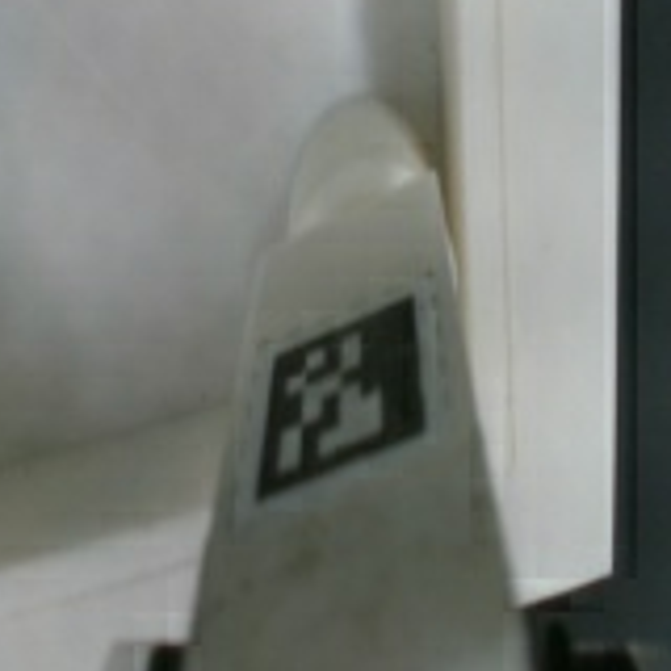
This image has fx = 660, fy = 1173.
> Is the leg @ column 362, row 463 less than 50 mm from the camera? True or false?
False.
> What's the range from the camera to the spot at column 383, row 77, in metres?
Looks like 0.144 m.
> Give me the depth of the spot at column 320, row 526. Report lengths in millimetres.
About 70 mm from the camera.
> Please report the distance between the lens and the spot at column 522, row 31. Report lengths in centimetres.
Somewhere near 11.5 cm.
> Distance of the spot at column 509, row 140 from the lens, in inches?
It's 4.7 in away.
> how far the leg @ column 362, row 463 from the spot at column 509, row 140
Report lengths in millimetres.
Roughly 60 mm.
